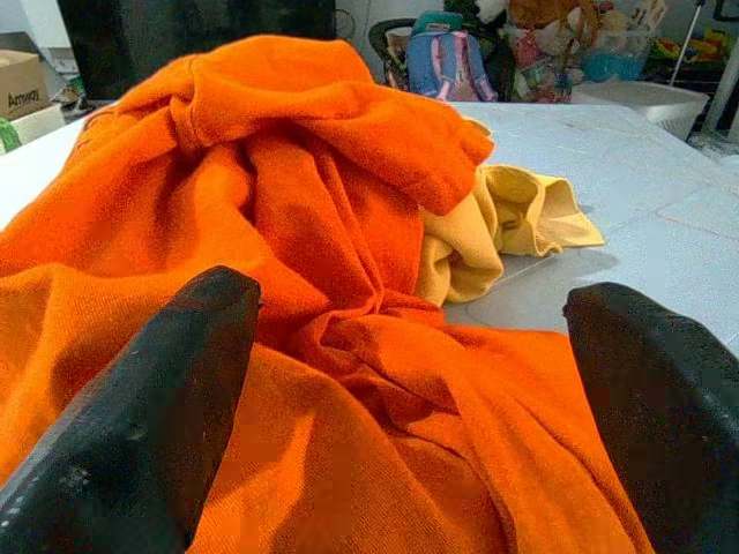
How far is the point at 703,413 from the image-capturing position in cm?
6.2

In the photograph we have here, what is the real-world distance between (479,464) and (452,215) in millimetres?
130

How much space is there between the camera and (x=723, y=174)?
0.462 meters

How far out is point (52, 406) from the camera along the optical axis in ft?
0.308

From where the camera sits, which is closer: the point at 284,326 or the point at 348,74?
the point at 284,326

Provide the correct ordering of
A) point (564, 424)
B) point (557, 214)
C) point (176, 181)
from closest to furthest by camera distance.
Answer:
point (564, 424) → point (176, 181) → point (557, 214)

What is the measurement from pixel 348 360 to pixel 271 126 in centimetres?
9.3

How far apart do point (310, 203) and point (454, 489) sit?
0.331 feet

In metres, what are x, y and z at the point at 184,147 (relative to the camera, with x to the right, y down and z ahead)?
(-0.062, -0.043, 0.161)

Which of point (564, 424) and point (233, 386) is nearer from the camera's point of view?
point (233, 386)

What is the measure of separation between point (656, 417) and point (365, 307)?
0.099 m

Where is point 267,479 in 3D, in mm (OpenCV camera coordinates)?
(-23, 48, 110)

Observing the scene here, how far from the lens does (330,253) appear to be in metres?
0.161

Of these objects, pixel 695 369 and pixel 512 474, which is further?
pixel 512 474

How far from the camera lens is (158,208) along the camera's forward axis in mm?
150

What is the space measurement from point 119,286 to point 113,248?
3.0 cm

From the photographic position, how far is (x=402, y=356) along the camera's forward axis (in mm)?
136

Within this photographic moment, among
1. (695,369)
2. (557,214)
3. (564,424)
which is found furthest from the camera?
(557,214)

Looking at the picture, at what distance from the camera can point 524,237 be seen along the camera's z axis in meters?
0.306

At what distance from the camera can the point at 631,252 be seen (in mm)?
337

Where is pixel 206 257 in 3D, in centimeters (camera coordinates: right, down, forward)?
(-4.5, -0.4, 13.3)

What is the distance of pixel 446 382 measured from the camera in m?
0.129
